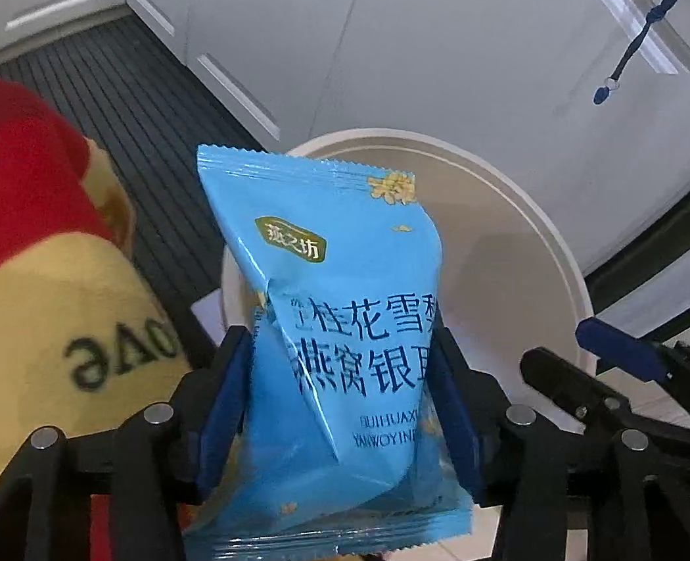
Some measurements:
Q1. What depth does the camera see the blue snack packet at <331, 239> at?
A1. It's roughly 12 centimeters from the lens.

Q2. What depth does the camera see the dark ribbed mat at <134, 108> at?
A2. It's roughly 79 centimeters from the lens.

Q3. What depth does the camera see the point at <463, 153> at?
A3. It's roughly 31 centimeters from the lens.

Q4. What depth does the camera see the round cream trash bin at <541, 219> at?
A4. It's roughly 30 centimeters from the lens.

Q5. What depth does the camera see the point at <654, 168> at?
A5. It's roughly 29 centimeters from the lens.

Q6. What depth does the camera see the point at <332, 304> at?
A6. It's roughly 11 centimeters from the lens.

